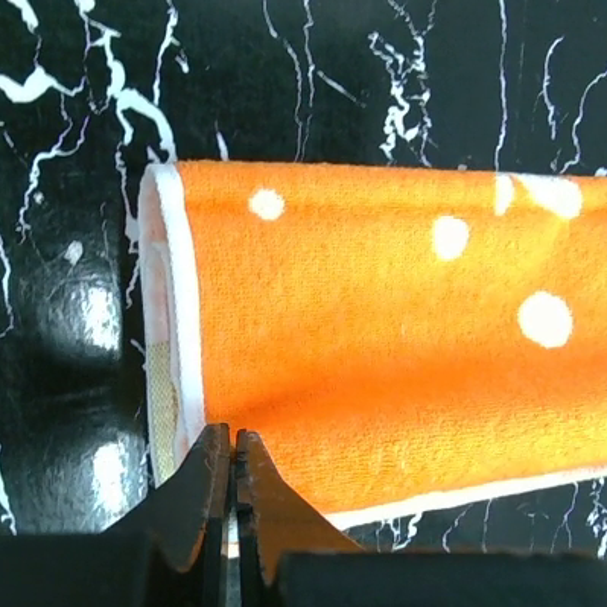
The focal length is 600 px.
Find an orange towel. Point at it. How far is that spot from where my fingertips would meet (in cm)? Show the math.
Where the fingertips would meet: pixel (235, 447), depth ≈ 14.9 cm
Orange towel: pixel (431, 338), depth ≈ 20.5 cm
Ahead = object depth - fingertip depth = 20.5 - 14.9 = 5.6 cm
Right of the fingertips ≈ 6.7 cm
Down from the fingertips ≈ -3.0 cm
Distance = √(ahead² + right² + down²) = √(5.6² + 6.7² + (-3.0)²) = 9.2 cm
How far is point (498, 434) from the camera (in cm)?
19.0
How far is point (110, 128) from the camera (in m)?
0.179
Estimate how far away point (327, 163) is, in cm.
21.0
